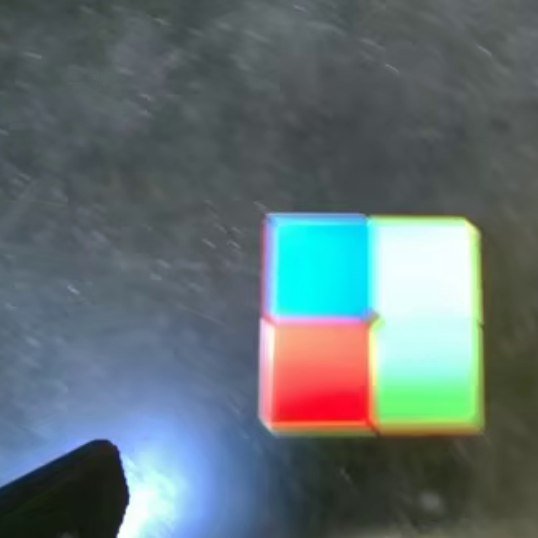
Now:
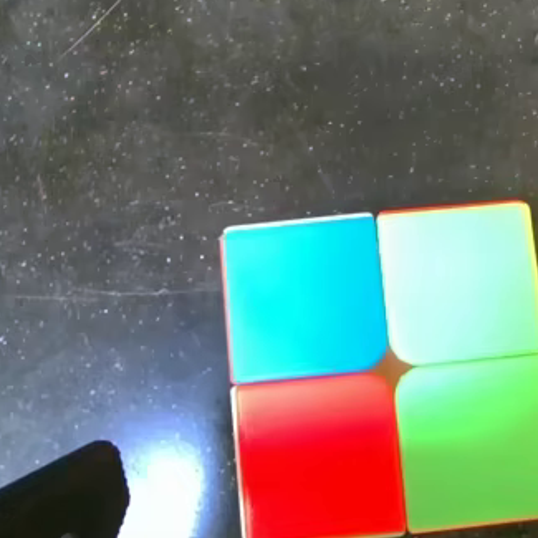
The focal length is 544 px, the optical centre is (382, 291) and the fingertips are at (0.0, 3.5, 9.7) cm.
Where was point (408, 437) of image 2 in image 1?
[379, 366]
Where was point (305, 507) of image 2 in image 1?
[307, 401]
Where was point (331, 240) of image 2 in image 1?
[342, 229]
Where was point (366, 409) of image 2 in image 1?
[352, 343]
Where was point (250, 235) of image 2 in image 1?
[288, 219]
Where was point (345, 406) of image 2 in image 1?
[339, 339]
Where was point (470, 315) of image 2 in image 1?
[428, 291]
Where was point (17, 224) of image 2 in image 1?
[95, 204]
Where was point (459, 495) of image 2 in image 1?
[410, 407]
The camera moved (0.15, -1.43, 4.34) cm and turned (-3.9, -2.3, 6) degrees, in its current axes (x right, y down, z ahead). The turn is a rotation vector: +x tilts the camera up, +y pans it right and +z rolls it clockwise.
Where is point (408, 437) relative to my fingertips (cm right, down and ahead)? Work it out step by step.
In image 1: (379, 366)
Lens distortion: small
With the camera's turn undone = (379, 366) rotated by (3.9, 2.3, -6) degrees = (407, 327)
Disparity in y = 327 - 437 = -110 px
Pixels from centre = 327 - 291 = 36 px
Depth = (focal length · move down - pixels from centre · move ahead) / disparity = (544 · (-1.43) - 36 · 4.34) / (-110) = (-777.92 - 156.24) / (-110) = -934.16 / (-110) = 8.5 cm
Right of the camera = (x - centre x) · depth / focal length = (408 - 382) · 8.5 / 544 = 0.4 cm
Down from the camera = (y - centre y) · depth / focal length = (437 - 291) · 8.5 / 544 = 2.3 cm
From the fingertips = (right, down, depth) - fingertips = (0.4, 2.3, 8.5) - (0.0, 3.5, 9.7) = (0.4, -1.2, -1.2) cm
Between the fingers? maybe
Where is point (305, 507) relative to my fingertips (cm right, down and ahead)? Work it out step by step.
In image 1: (307, 401)
Lens distortion: small
With the camera's turn undone = (307, 401) rotated by (3.9, 2.3, -6) degrees = (340, 369)
Disparity in y = 369 - 507 = -138 px
Pixels from centre = 369 - 291 = 78 px
Depth = (focal length · move down - pixels from centre · move ahead) / disparity = (544 · (-1.43) - 78 · 4.34) / (-138) = (-777.92 - 338.52) / (-138) = -1116.44 / (-138) = 8.1 cm
Right of the camera = (x - centre x) · depth / focal length = (305 - 382) · 8.1 / 544 = -1.1 cm
Down from the camera = (y - centre y) · depth / focal length = (507 - 291) · 8.1 / 544 = 3.2 cm
From the fingertips = (right, down, depth) - fingertips = (-1.1, 3.2, 8.1) - (0.0, 3.5, 9.7) = (-1.1, -0.3, -1.6) cm
Between the fingers? yes
